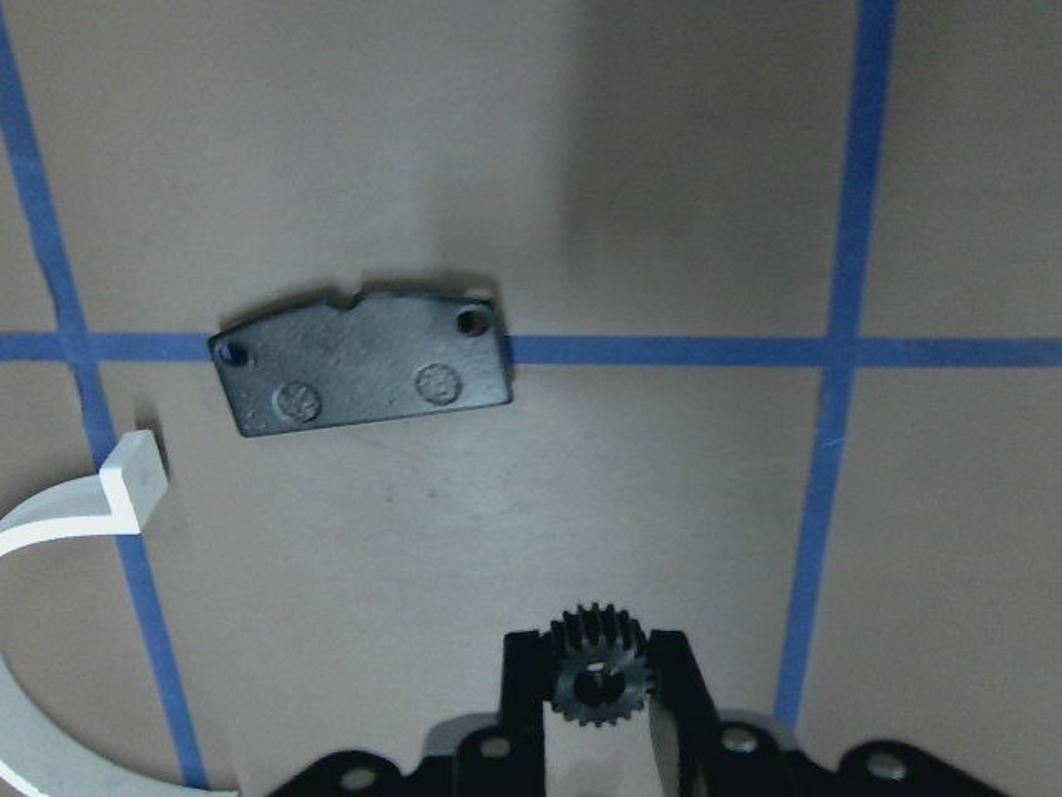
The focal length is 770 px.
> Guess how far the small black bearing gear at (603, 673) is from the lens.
around 145 mm
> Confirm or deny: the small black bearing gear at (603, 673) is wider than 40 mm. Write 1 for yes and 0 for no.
0
